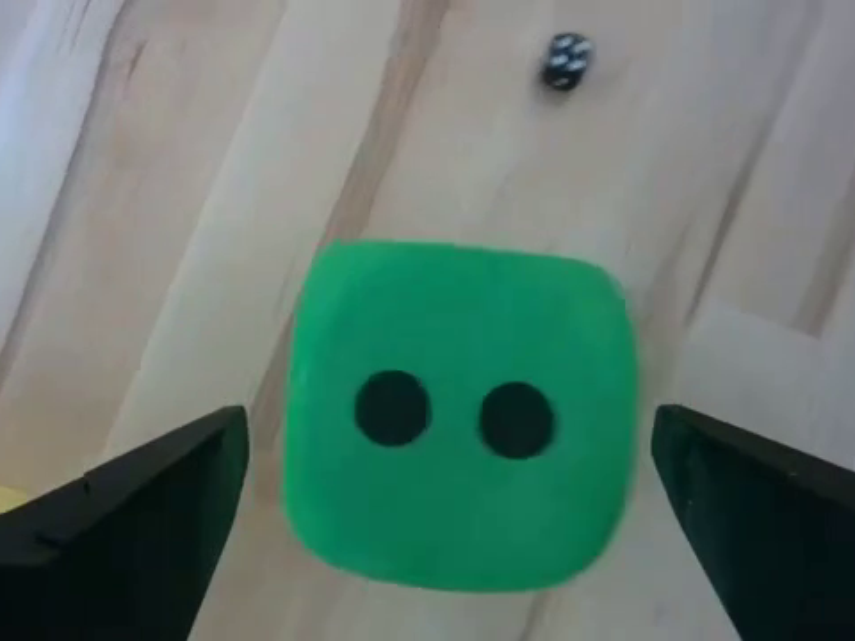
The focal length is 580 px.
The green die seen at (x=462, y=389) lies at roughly 12 cm from the camera.
